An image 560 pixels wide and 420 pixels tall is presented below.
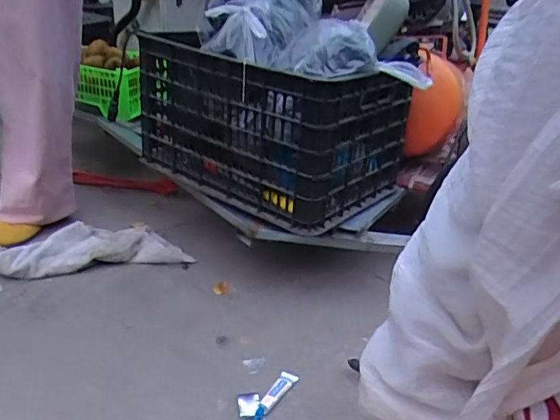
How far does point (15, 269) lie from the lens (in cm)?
100.3

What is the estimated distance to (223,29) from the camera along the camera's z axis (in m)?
0.933

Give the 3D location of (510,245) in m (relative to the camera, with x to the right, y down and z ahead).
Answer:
(0.110, 0.017, 0.251)

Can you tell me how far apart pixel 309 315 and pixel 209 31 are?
64.3cm

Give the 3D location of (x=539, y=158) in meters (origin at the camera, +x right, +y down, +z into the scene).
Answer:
(0.112, -0.022, 0.226)

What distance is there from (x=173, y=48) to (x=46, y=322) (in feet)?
1.746

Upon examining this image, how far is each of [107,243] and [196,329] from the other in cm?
30.9

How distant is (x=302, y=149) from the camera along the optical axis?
0.847 metres

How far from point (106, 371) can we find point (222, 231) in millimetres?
525

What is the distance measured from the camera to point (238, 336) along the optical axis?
892 mm

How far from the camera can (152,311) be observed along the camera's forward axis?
3.048 ft

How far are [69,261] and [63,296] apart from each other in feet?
0.313

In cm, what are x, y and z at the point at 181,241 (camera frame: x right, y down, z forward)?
(-22.2, 7.1, 117.8)

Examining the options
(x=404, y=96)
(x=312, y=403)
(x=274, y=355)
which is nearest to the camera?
(x=312, y=403)

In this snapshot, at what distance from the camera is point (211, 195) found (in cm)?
102.8

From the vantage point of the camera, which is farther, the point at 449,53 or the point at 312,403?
the point at 449,53

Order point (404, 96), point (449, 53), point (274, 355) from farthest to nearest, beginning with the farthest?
1. point (449, 53)
2. point (404, 96)
3. point (274, 355)

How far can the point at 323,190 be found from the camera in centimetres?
90.2

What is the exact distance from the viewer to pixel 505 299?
0.258 meters

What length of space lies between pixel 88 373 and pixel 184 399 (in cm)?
15.2

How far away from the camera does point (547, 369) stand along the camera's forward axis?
25.3cm

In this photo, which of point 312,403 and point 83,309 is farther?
point 83,309

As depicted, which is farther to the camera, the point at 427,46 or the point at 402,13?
the point at 427,46
